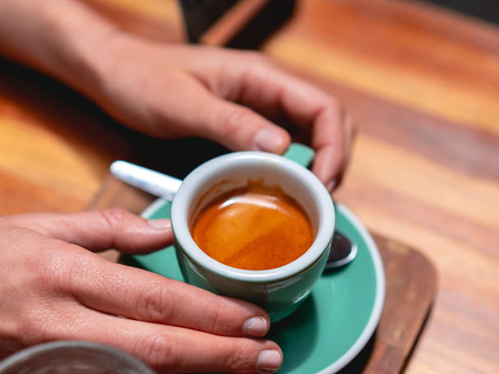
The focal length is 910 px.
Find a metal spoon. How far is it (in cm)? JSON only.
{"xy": [172, 185], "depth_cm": 40.1}
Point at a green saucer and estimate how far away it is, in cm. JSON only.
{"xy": [318, 315], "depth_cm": 41.0}
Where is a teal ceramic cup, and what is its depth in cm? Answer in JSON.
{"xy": [253, 282], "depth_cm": 35.8}
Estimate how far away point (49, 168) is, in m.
0.477
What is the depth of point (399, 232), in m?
0.468
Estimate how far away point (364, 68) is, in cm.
54.0
